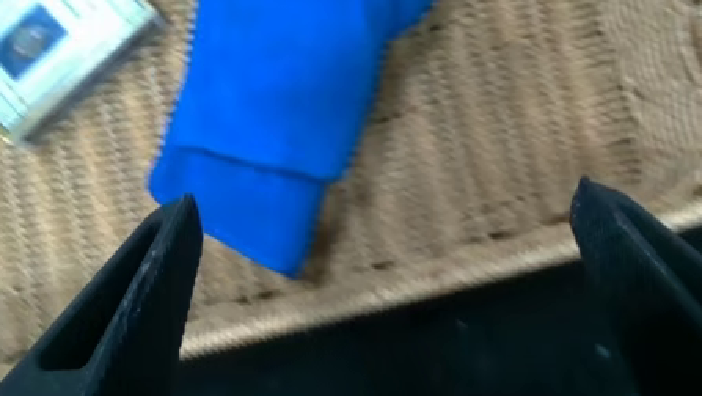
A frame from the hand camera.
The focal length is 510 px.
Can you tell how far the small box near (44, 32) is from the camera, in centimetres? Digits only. 24.8
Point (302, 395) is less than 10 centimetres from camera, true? no
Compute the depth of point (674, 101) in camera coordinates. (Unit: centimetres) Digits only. 23.2
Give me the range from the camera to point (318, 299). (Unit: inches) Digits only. 8.0
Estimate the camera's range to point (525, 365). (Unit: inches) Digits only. 10.2
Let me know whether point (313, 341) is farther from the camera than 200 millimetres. yes
